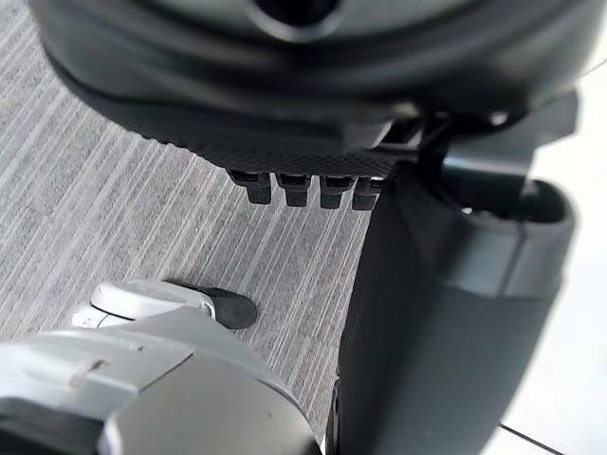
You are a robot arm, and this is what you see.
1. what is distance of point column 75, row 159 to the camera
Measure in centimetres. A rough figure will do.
around 53 cm
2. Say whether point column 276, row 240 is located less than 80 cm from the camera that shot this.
yep
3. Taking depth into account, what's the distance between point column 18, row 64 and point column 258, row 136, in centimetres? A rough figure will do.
around 81 cm
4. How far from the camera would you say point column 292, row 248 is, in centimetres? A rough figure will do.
around 60 cm
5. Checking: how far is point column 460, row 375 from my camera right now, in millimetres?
around 45 mm
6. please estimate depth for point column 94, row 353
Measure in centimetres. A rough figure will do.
around 9 cm
